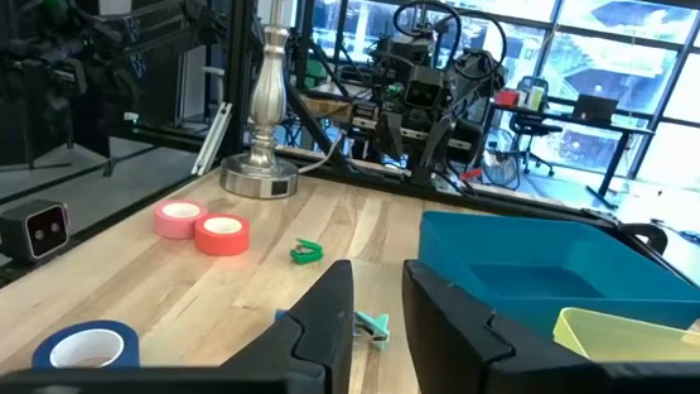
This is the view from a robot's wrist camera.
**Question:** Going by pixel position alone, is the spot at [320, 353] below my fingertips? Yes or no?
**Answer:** yes

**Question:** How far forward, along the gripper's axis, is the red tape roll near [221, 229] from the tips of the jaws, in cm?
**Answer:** 34.4 centimeters

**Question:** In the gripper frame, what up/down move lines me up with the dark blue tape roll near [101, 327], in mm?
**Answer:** 124 millimeters down

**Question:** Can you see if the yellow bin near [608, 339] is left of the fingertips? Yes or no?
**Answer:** no

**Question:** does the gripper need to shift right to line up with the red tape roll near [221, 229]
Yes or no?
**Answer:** no

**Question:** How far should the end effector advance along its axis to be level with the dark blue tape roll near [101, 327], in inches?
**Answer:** 6.0 inches

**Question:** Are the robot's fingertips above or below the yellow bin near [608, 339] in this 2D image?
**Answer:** above

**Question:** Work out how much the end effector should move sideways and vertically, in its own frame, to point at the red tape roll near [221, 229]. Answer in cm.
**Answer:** 15.7 centimeters left, then 12.7 centimeters down

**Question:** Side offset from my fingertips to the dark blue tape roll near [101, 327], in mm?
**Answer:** 189 millimeters left

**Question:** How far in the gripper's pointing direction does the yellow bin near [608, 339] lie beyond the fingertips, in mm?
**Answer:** 194 millimeters

